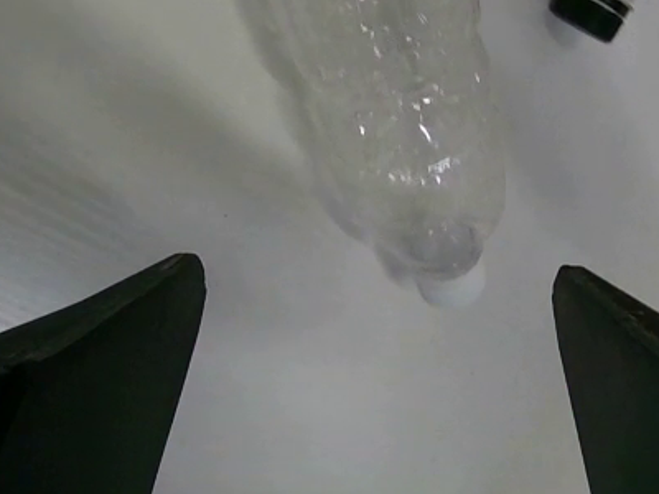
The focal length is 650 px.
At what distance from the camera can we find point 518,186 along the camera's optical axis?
340 millimetres

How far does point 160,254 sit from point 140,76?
0.201ft

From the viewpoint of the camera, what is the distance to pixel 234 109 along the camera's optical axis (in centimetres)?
22.1

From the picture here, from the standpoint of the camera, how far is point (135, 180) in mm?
211

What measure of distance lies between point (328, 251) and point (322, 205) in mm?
23

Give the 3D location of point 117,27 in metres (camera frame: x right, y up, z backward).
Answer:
(-0.060, 0.063, -0.188)

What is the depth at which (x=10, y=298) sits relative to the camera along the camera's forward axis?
0.669 feet

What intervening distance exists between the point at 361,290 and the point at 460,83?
0.104 m

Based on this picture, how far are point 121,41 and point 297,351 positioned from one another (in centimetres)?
15.0

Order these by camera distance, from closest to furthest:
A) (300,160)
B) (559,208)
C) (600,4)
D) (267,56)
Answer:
(267,56) → (300,160) → (600,4) → (559,208)

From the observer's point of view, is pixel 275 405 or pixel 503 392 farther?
pixel 503 392

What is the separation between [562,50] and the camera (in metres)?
0.317

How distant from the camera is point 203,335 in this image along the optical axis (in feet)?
0.830

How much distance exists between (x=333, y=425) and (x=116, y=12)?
21.5 centimetres

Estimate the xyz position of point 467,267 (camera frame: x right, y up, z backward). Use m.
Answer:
(0.060, -0.009, -0.278)

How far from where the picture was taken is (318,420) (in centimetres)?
31.6

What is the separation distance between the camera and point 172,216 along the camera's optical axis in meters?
0.224

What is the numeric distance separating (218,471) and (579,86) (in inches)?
10.40

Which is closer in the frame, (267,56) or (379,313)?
(267,56)

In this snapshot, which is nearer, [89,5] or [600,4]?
[89,5]

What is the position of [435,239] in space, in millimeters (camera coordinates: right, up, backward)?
(52, 4, -313)

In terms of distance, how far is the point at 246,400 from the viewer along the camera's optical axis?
28.1 centimetres

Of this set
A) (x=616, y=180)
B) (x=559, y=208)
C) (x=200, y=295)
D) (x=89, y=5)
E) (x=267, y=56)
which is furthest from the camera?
(x=616, y=180)
